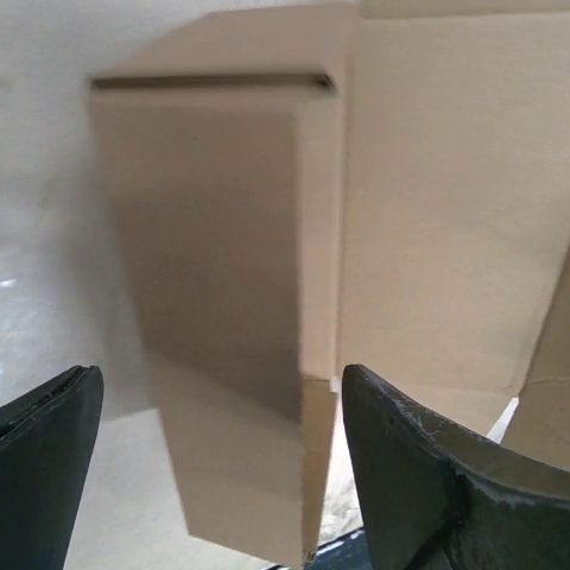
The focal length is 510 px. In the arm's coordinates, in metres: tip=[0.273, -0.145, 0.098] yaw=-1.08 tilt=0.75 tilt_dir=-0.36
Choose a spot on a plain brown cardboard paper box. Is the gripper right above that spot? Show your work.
Plain brown cardboard paper box: pixel (537, 145)
Going straight down, the gripper lands at: (107, 287)
Error right in the image ≈ 0.124 m
Error up in the image ≈ 0.060 m
Image right, in the arm's axes = (cos(yaw), sin(yaw)) = (cos(-1.08), sin(-1.08)) = (0.471, -0.882)
Image up, in the arm's axes = (-sin(yaw), cos(yaw)) = (0.882, 0.471)
Move = error right × image right + error up × image up = 0.124 × (0.471, -0.882) + 0.060 × (0.882, 0.471) = (0.111, -0.081) m
Target = tip + move = (0.273, -0.145) + (0.111, -0.081) = (0.384, -0.226) m
Distance to move = √(0.111² + (-0.081)²) = 0.137 m
Lined up (within 0.02 m)? 0.137 ≥ 0.02, so no
